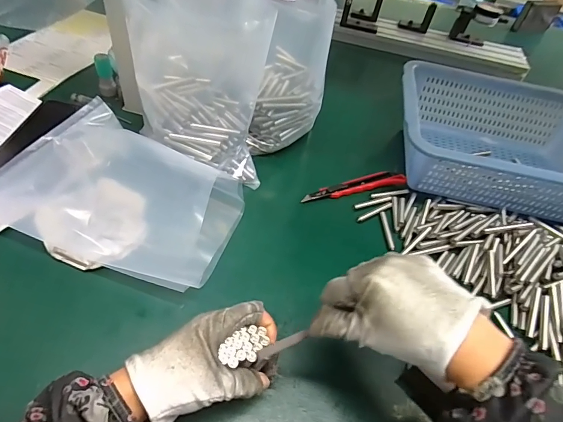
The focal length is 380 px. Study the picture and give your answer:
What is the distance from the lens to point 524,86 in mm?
609

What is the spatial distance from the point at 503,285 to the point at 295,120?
1.050 ft

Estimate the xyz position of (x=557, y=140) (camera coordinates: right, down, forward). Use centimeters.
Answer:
(44.8, -11.5, 62.9)

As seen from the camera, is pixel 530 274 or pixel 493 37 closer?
pixel 530 274

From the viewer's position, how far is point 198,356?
0.906ft

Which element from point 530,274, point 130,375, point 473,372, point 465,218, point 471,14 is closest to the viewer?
point 473,372

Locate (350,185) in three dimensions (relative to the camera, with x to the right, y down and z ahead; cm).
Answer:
(9.2, -3.4, 51.3)

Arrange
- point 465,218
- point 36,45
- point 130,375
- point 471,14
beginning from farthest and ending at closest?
point 471,14 → point 36,45 → point 465,218 → point 130,375

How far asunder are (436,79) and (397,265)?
44.4 centimetres

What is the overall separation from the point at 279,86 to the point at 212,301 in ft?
0.962

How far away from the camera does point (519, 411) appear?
0.691 feet

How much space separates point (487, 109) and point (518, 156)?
9.1 cm

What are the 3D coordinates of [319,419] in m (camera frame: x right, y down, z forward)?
(0.032, 0.174, 0.319)

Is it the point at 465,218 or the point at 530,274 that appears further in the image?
the point at 465,218

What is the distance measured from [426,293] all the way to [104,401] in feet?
0.745

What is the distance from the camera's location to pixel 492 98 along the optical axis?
0.621m

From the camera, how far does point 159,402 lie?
10.32 inches

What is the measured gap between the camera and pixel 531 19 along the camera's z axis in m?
1.037

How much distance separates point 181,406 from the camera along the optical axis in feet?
0.870

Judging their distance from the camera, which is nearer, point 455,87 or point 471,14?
point 455,87

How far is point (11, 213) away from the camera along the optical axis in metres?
0.406

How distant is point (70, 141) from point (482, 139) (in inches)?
24.36

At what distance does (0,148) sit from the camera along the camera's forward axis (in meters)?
0.462
